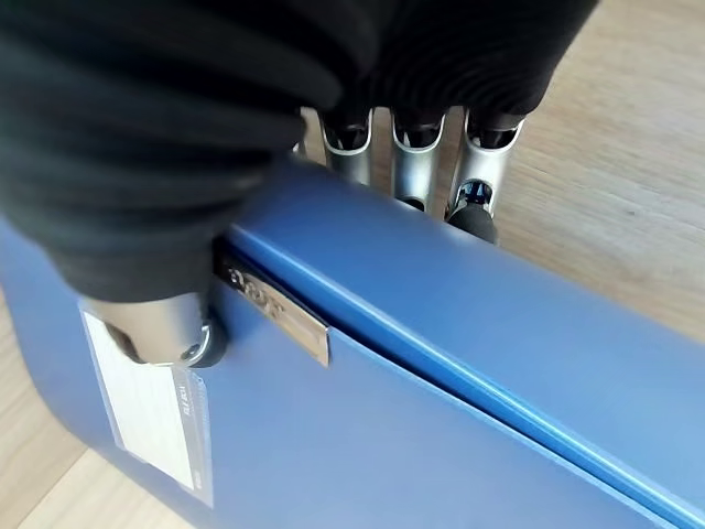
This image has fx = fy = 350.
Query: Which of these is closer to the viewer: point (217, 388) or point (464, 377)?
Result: point (464, 377)
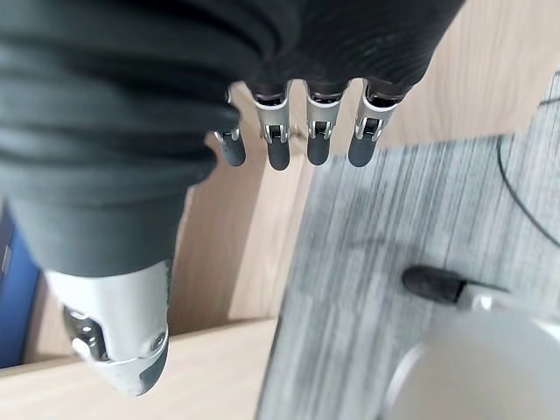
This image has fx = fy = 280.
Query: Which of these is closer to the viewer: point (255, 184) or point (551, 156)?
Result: point (551, 156)
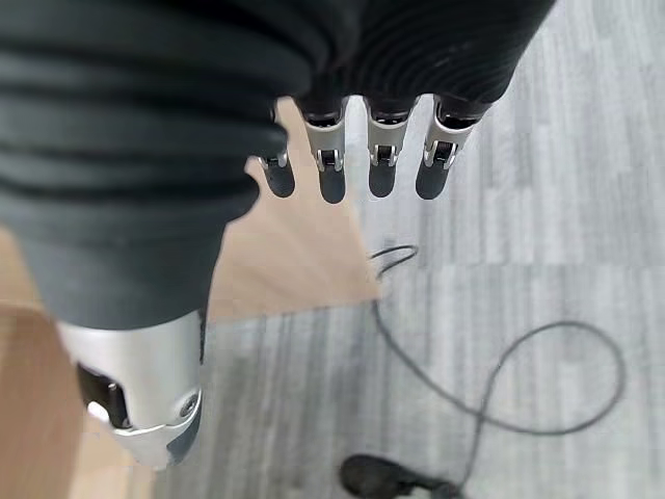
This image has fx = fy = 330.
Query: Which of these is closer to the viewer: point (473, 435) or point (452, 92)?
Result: point (452, 92)
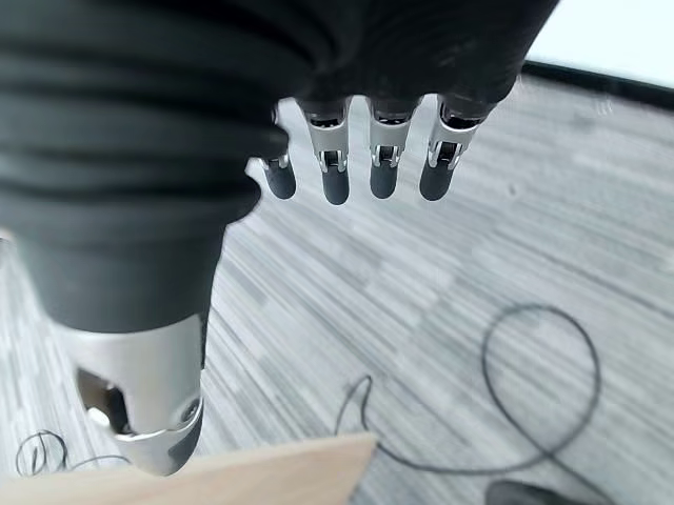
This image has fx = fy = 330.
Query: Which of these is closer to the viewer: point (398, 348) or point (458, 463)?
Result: point (458, 463)
